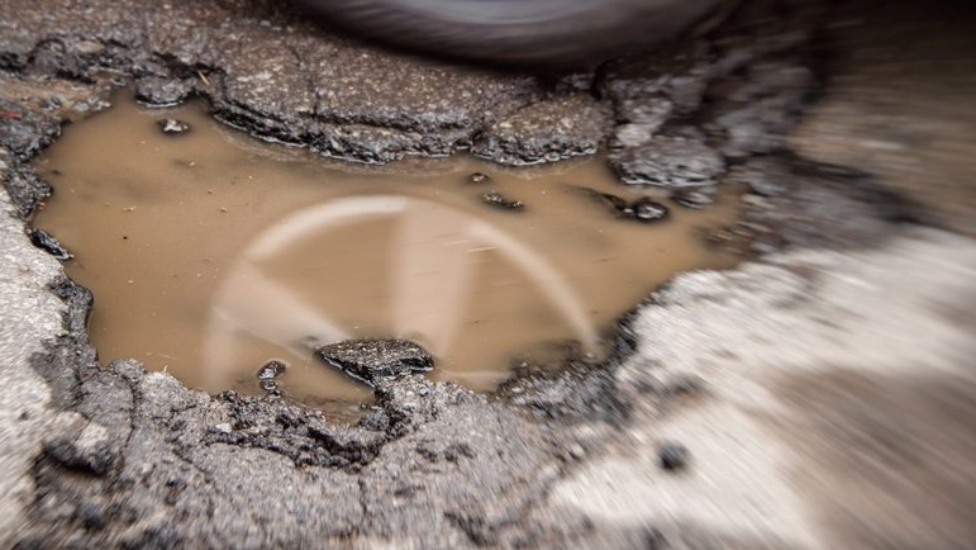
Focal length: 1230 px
Camera-to-submerged rock at (376,359) range, in cm?
about 97 cm

From where this photo was taken, how far away is pixel (109,446), in cm?
about 86 cm

How far does the pothole at (348,255) lie from the point of view of this shot, in cm?
about 106 cm

From where the camera stands, is pixel (765,102) or pixel (718,299) closer?
pixel (718,299)

distance camera pixel (900,155)
Use cm.
about 109 cm

